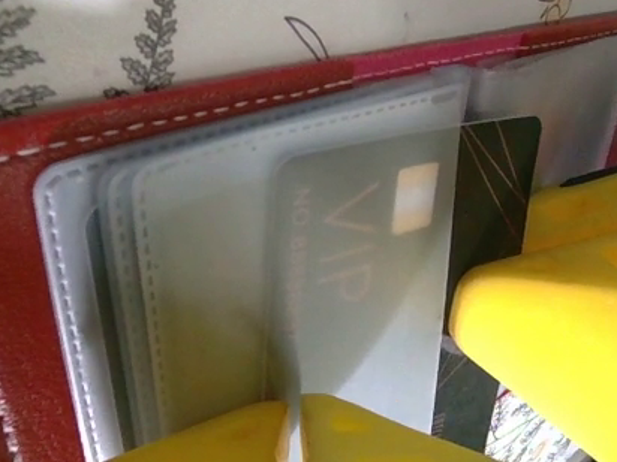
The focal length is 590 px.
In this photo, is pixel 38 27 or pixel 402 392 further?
pixel 402 392

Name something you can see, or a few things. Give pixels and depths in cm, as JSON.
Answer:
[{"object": "VIP card", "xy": [373, 286], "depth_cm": 9.6}]

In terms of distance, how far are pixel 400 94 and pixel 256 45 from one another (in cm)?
2.4

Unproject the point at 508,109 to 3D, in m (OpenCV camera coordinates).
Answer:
(0.037, -0.023, 0.110)

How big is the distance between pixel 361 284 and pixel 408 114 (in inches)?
1.09

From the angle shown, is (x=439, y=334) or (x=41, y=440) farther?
(x=439, y=334)

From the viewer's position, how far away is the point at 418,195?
0.309 feet

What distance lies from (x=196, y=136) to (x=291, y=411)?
49 millimetres

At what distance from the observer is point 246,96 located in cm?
7.3

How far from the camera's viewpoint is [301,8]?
0.249ft

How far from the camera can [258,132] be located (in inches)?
2.77

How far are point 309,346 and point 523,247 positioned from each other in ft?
0.176

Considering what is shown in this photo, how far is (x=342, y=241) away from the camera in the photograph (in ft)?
0.287

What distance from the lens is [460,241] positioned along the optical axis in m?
0.106

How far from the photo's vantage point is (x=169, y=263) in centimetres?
6.9

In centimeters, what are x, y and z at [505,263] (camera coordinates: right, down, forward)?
(3.5, 0.6, 10.6)

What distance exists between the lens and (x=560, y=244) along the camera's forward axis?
4.44 inches

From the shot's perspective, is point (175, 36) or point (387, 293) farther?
point (387, 293)
